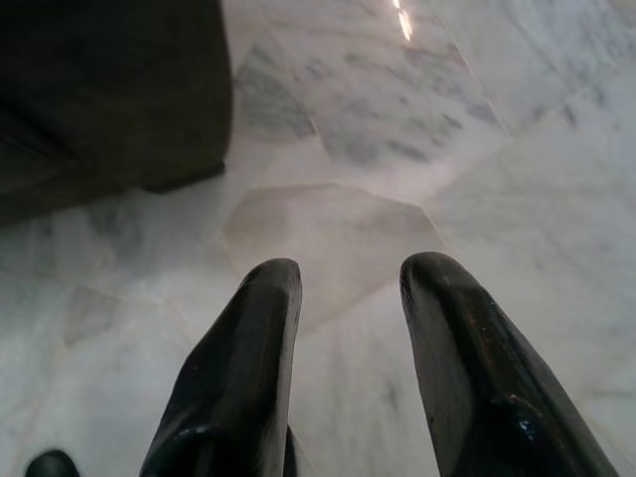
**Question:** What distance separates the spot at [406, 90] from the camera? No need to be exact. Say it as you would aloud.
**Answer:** Seventy-seven centimetres.

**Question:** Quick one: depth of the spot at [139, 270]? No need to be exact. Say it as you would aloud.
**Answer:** Sixty-seven centimetres.

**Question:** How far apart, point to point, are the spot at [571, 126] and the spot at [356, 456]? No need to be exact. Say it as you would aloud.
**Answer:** Seventy-two centimetres.

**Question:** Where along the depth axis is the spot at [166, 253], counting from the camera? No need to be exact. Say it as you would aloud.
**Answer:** Sixty-eight centimetres.

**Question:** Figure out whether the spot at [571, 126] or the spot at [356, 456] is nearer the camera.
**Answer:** The spot at [356, 456].

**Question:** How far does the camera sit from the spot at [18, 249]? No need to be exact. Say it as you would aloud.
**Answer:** Sixty-nine centimetres.

